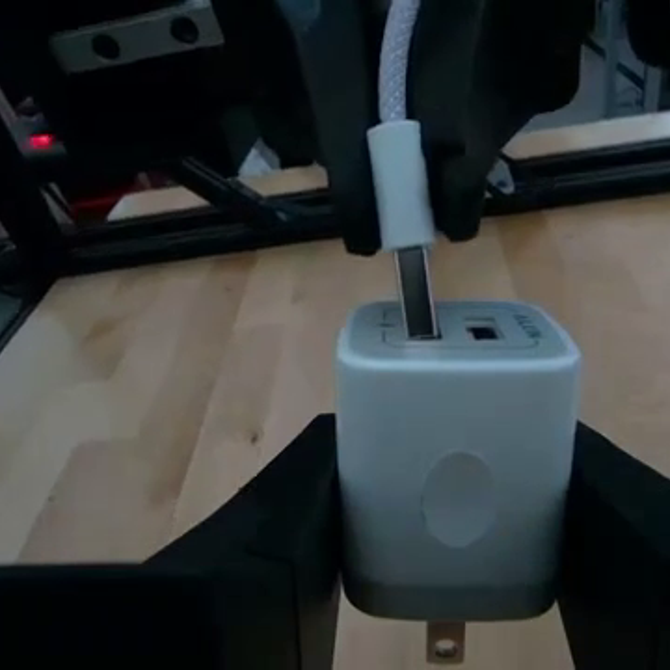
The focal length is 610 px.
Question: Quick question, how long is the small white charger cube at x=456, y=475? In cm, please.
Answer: I'd put the small white charger cube at x=456, y=475 at 4.5 cm.

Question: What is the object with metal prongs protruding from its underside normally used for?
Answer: It is normally used to supply power from a wall outlet to electronic devices.

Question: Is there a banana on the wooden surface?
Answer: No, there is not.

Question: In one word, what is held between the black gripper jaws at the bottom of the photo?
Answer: Charger

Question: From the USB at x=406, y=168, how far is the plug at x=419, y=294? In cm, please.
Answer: Looks like 1.7 cm.

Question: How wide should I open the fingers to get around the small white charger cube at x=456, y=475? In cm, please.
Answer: The small white charger cube at x=456, y=475: about 3.1 cm.

